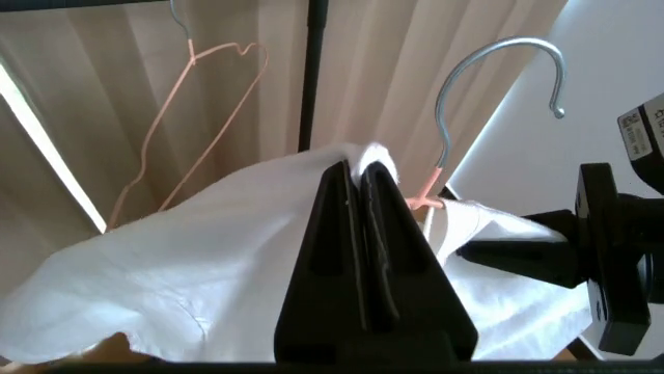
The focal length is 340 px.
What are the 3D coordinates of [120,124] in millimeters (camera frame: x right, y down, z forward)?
(-454, -139, 729)

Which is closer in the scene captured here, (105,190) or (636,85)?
(105,190)

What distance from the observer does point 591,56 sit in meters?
1.131

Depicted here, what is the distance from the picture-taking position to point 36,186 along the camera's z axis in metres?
0.731

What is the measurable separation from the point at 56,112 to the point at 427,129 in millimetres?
1140

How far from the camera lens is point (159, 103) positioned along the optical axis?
28.61 inches

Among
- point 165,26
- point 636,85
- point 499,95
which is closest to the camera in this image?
point 165,26

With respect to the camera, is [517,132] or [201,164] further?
[517,132]

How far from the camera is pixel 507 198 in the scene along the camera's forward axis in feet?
5.100

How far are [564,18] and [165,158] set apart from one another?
53.94 inches

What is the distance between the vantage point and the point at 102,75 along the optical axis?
24.89 inches

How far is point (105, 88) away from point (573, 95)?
4.721 feet

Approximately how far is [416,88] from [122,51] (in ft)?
2.716

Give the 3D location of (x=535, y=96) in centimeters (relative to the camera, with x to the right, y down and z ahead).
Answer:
(81.2, -36.3, 131.7)

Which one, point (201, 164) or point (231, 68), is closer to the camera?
point (231, 68)

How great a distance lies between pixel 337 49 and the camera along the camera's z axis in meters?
0.840

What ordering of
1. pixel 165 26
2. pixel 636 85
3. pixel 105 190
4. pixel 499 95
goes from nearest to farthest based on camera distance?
pixel 165 26, pixel 105 190, pixel 636 85, pixel 499 95

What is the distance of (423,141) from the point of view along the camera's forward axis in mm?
1382

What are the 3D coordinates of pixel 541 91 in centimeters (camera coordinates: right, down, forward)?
(82.1, -37.4, 129.9)

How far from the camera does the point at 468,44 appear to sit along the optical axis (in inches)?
41.28

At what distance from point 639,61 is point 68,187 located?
163.3 cm

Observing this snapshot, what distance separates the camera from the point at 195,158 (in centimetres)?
89.7

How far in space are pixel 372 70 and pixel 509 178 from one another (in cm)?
93.9
